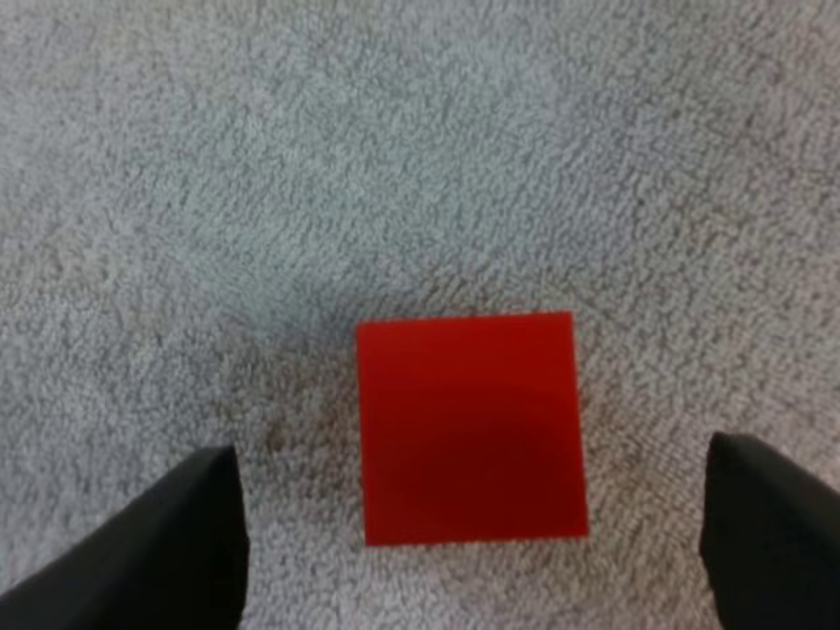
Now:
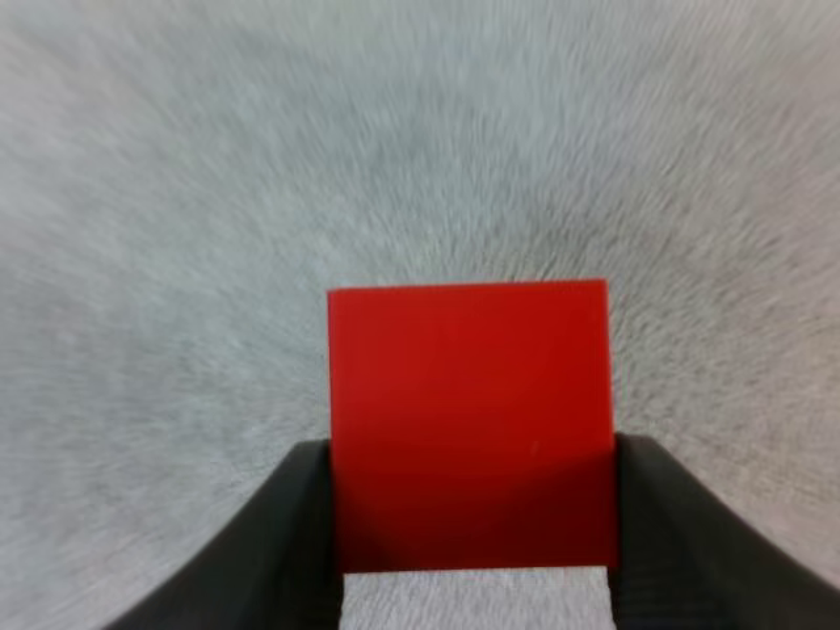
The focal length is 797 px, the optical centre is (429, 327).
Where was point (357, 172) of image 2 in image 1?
out of view
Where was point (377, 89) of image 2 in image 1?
out of view
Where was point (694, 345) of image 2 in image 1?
[783, 268]
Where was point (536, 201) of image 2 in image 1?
[571, 45]
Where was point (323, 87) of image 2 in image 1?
out of view
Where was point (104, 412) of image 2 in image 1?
out of view
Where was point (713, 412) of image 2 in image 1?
[801, 365]
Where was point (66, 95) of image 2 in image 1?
out of view
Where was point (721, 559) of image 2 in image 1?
on the gripper
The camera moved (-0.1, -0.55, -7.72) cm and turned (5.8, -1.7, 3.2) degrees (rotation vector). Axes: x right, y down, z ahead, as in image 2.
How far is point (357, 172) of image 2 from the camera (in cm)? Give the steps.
Same point in image 1: out of view, so can't triangulate
Estimated depth: about 26.8 cm
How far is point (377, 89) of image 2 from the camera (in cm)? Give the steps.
Same point in image 1: out of view, so can't triangulate
Estimated depth: about 27.1 cm
